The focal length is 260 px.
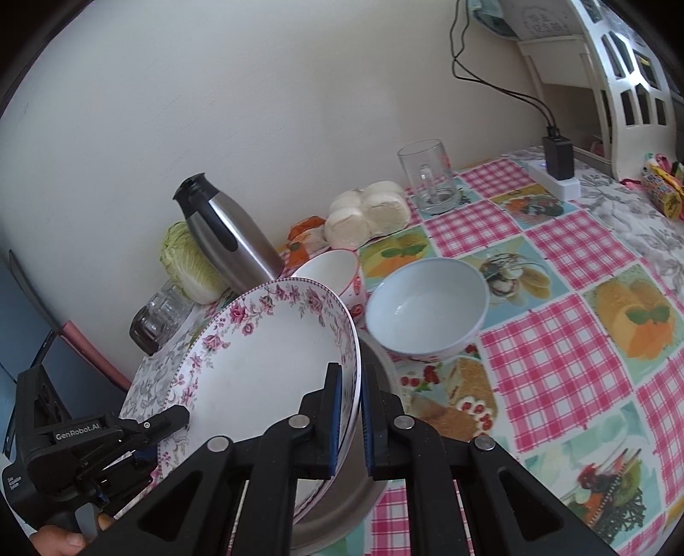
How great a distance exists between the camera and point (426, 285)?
26.5 centimetres

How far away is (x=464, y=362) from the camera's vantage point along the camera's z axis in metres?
0.224

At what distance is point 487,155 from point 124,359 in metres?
1.833

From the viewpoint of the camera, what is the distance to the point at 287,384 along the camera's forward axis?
158mm

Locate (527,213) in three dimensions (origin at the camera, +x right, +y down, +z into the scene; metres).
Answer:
(0.265, -0.129, 0.304)

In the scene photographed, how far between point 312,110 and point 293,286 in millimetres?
497

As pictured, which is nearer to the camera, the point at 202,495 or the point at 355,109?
the point at 202,495

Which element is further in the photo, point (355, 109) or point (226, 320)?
point (355, 109)

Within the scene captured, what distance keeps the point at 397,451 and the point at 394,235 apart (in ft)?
1.284

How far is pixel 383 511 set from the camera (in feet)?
0.523

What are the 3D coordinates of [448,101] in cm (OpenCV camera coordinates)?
(23.1, -45.3, 43.4)

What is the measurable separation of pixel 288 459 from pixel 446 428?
0.570 feet

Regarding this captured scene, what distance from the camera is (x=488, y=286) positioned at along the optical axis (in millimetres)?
267

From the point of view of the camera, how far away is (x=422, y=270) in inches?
10.43

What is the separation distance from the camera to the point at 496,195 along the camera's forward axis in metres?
0.371

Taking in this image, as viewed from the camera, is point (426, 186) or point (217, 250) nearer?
point (426, 186)

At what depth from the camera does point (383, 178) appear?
1.870 feet
